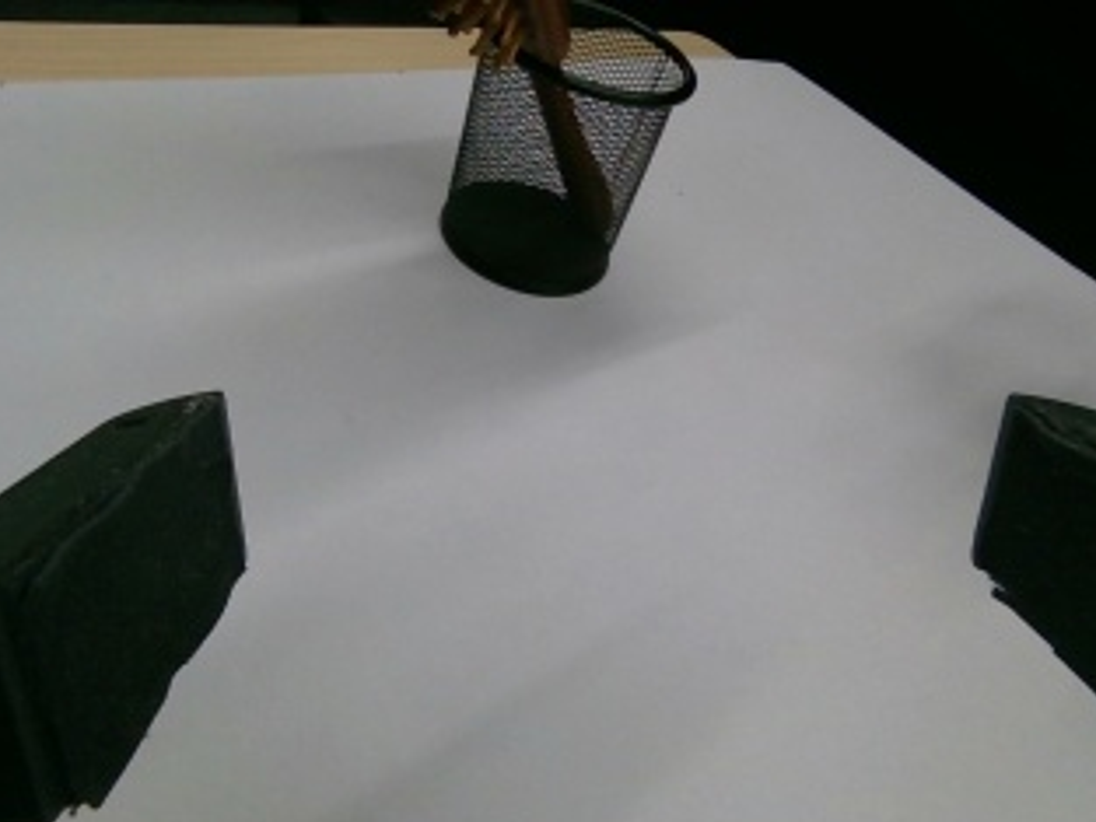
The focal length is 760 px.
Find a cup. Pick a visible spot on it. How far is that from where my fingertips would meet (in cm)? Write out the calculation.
Where the fingertips would meet: at (627, 433), depth ~ 11.2 cm
Cup: at (562, 124), depth ~ 28.4 cm
Forward = object depth - fingertip depth = 28.4 - 11.2 = 17.2 cm
Right of the fingertips ~ -0.9 cm
Down from the fingertips ~ -11.3 cm
Distance = sqrt(forward**2 + right**2 + down**2) = sqrt(17.2**2 + (-0.9)**2 + (-11.3)**2) = 20.6 cm
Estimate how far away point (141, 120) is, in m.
0.337
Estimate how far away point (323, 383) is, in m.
0.269
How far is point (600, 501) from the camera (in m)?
0.272
